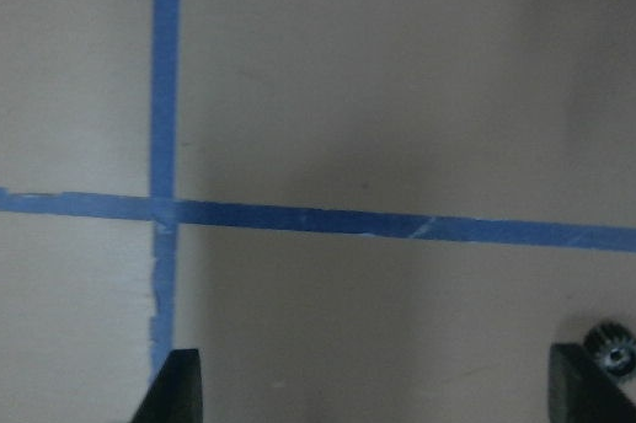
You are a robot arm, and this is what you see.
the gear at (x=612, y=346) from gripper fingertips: 11.3 cm.
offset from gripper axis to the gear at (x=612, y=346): 9.6 cm to the right, 2.2 cm down.
